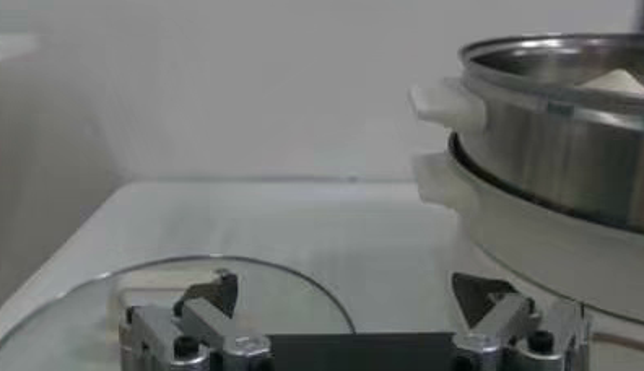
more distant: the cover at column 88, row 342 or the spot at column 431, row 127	spot at column 431, row 127
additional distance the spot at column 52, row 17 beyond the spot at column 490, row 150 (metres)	0.323
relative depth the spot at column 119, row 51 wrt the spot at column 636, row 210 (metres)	0.410
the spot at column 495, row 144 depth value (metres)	0.344
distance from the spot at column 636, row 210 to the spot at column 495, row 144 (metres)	0.093
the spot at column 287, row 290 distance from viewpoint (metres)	0.498
